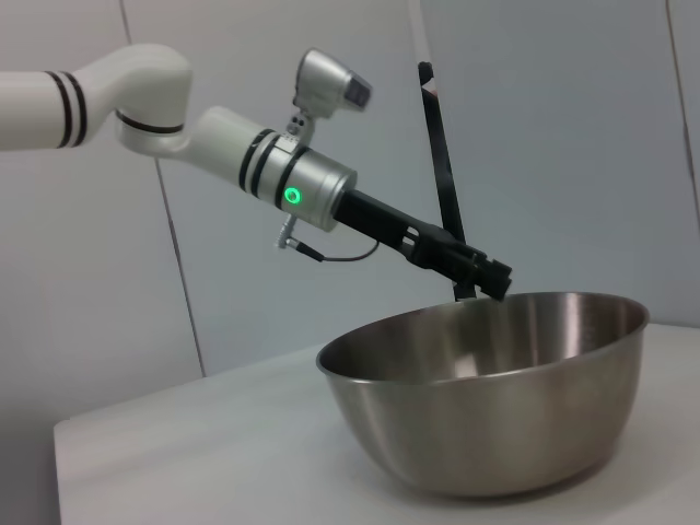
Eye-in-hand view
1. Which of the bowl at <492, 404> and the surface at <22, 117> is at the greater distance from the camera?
surface at <22, 117>
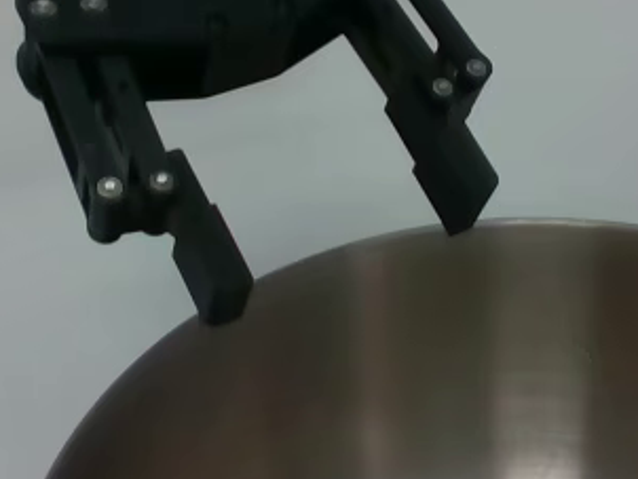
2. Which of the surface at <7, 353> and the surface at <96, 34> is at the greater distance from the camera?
surface at <7, 353>
